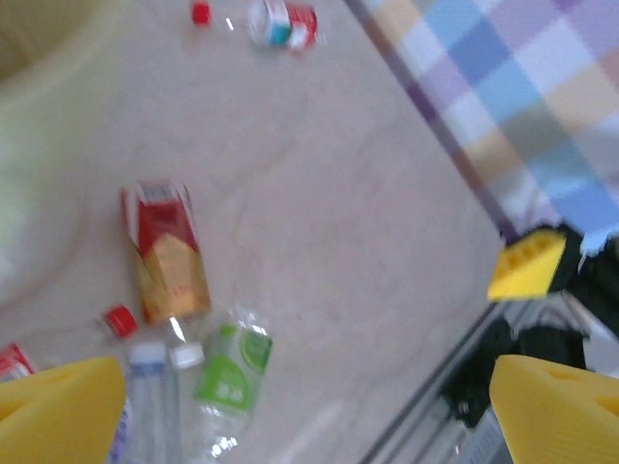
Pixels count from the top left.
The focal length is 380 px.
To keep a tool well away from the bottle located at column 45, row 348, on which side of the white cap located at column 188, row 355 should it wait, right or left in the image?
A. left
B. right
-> B
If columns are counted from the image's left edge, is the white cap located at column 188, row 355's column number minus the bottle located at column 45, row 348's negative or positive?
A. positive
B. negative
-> A
